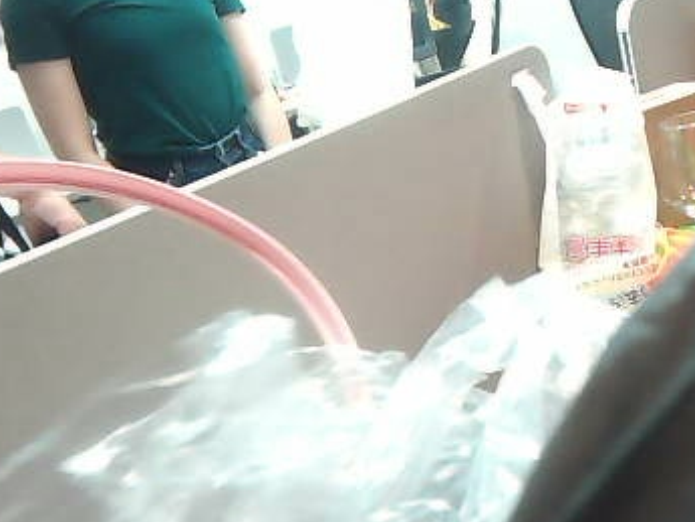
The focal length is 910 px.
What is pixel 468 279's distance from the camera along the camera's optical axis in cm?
89.6

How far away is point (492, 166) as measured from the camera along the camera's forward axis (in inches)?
36.34

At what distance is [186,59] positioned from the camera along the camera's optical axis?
1.576 m

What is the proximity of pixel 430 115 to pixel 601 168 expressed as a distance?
0.199m

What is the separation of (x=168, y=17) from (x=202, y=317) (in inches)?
39.73

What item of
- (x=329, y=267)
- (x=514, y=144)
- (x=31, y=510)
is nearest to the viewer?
(x=31, y=510)

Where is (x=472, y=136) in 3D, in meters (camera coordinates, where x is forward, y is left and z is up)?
(0.898, -0.123, 0.123)

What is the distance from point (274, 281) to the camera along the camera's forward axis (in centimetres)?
72.0

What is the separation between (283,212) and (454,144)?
0.740 ft

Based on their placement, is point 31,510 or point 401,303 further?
point 401,303

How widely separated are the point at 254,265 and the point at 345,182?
119mm

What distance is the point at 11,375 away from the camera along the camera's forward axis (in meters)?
0.574

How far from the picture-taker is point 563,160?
0.918 m

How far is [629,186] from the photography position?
93.2 cm

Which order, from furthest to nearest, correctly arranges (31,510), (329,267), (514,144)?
(514,144) > (329,267) > (31,510)

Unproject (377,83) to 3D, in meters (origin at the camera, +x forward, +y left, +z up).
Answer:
(1.920, -0.064, 0.366)

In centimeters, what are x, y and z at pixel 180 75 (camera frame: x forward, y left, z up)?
(157.1, 27.3, 30.5)

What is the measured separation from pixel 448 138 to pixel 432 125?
0.026m

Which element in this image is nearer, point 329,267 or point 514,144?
point 329,267

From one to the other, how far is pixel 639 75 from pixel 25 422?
2.789ft

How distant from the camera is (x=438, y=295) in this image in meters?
0.866

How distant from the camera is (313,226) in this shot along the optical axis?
29.49 inches
